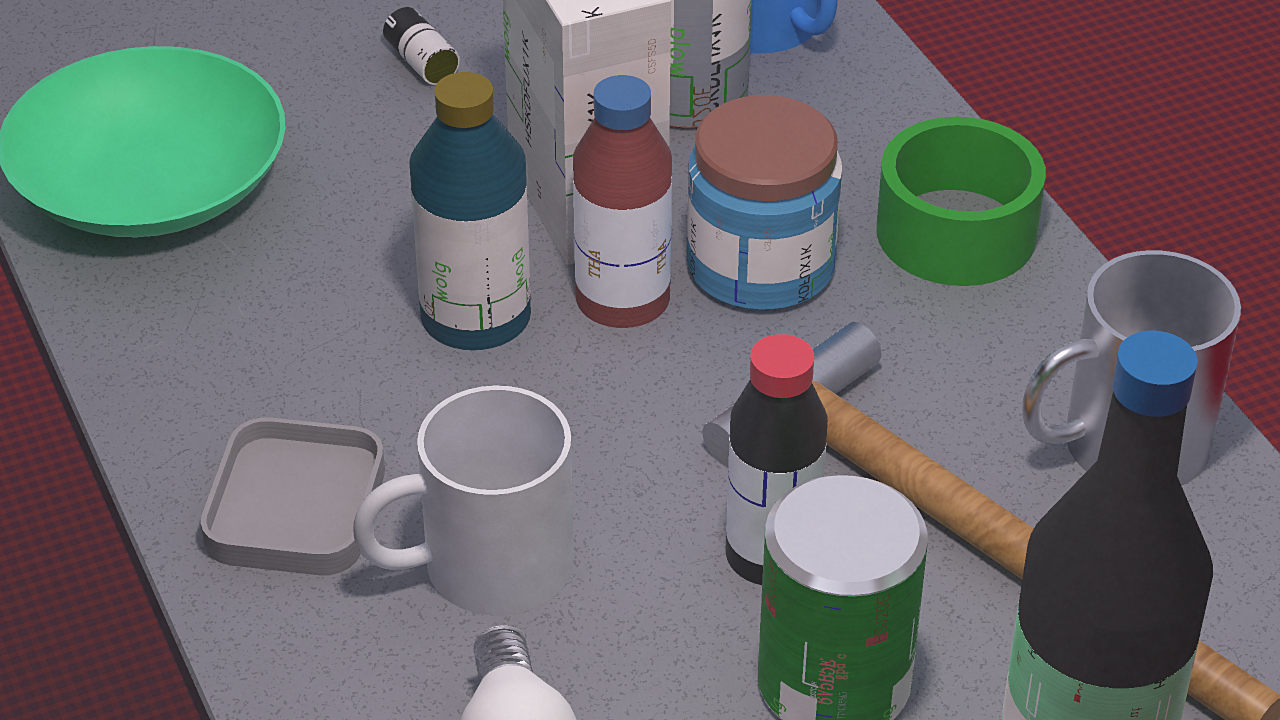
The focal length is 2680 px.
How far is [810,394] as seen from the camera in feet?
4.174

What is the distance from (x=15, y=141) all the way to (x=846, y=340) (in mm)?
498

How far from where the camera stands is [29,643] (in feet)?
7.298

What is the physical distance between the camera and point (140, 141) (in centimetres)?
158.7

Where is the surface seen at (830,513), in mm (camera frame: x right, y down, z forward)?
(87, 70, 1225)

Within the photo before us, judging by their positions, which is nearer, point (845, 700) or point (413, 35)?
point (845, 700)

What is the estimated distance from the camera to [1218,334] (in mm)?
1376

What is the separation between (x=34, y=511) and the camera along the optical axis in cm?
233.3

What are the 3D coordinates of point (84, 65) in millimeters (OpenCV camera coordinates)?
(-329, -174, 1588)

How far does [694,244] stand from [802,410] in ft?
0.763

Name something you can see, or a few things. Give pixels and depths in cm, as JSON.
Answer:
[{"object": "mug", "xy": [1130, 309], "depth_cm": 139.8}]

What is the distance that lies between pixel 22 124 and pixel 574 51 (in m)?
0.356

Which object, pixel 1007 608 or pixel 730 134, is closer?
pixel 1007 608

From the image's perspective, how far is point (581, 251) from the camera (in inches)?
57.26

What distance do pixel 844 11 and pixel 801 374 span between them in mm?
494

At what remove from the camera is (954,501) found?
1350 mm

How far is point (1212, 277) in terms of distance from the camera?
4.476 ft

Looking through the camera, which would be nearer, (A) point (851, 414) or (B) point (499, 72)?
(A) point (851, 414)
